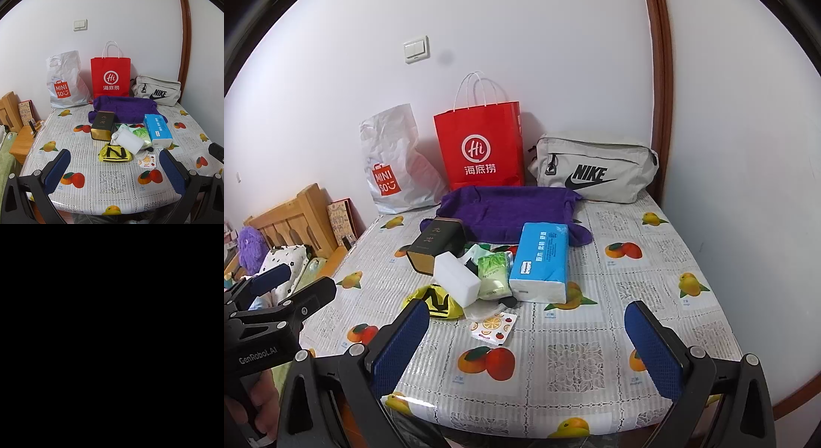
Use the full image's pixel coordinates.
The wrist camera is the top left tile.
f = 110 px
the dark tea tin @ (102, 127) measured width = 8 cm.
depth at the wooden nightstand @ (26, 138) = 58 cm.
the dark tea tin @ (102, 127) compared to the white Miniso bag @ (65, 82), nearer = The dark tea tin.
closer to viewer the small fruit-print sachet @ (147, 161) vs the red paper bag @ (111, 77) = The small fruit-print sachet.
